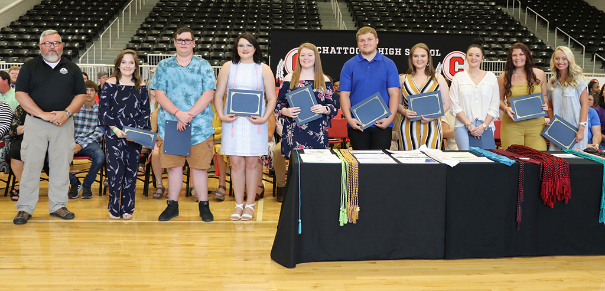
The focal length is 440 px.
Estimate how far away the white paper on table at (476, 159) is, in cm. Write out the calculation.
Opposite edges: (453, 158), (493, 162)
Actual size ≈ 24.3 cm
Apparent size = sqrt((493 - 453)^2 + (162 - 158)^2) = 40 px
Depth = focal length * actual size / apparent size = 440 * 24.3 / 40 = 267.3 cm
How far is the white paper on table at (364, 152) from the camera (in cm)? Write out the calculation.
Opposite edges: (350, 152), (383, 152)
Actual size ≈ 22.2 cm
Apparent size = 383 - 350 = 33 px
Depth = focal length * actual size / apparent size = 440 * 22.2 / 33 = 296.0 cm
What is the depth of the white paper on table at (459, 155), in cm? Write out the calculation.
Opposite edges: (445, 152), (476, 157)
Actual size ≈ 20.3 cm
Apparent size = sqrt((476 - 445)^2 + (157 - 152)^2) = 31 px
Depth = focal length * actual size / apparent size = 440 * 20.3 / 31 = 288.1 cm
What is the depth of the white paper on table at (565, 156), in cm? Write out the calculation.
Opposite edges: (550, 153), (583, 158)
Actual size ≈ 21.3 cm
Apparent size = sqrt((583 - 550)^2 + (158 - 153)^2) = 33 px
Depth = focal length * actual size / apparent size = 440 * 21.3 / 33 = 284.0 cm
